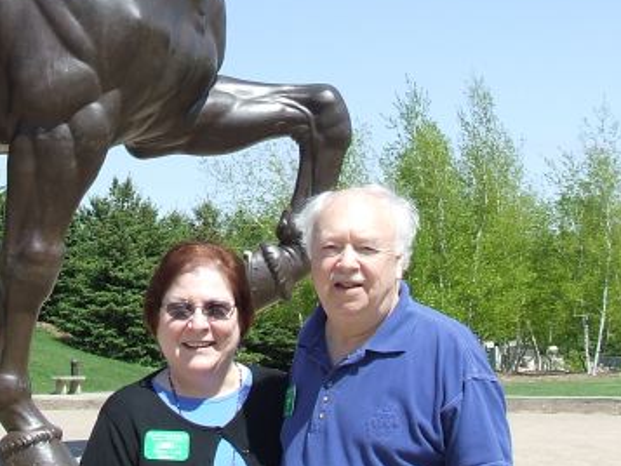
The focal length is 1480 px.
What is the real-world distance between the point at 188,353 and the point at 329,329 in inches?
11.4

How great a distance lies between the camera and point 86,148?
8.26m

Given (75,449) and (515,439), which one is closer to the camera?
(75,449)

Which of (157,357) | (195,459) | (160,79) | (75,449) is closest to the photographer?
(195,459)

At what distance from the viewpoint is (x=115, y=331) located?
4265 centimetres

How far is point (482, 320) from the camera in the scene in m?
41.6

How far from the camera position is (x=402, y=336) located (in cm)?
285

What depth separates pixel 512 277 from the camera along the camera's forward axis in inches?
1665

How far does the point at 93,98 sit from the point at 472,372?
5750 mm

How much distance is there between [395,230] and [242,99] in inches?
260

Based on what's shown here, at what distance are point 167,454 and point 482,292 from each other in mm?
38862

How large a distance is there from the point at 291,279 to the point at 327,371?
6.49 metres

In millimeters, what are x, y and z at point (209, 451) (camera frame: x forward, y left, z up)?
(2810, 191, -410)

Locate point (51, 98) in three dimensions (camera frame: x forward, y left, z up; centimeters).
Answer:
(812, 144, 75)

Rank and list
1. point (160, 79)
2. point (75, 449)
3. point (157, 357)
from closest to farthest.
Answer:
point (160, 79)
point (75, 449)
point (157, 357)

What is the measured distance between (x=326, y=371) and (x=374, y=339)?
5.0 inches

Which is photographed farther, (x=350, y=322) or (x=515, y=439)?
(x=515, y=439)

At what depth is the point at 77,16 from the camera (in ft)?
26.7

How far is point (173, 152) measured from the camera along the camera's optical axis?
954 centimetres

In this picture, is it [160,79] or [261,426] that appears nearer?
[261,426]

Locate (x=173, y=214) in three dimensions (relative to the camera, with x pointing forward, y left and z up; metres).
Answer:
(49.64, 4.61, 0.60)

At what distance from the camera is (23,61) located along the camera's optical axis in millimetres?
8118

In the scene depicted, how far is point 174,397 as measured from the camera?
9.53 ft
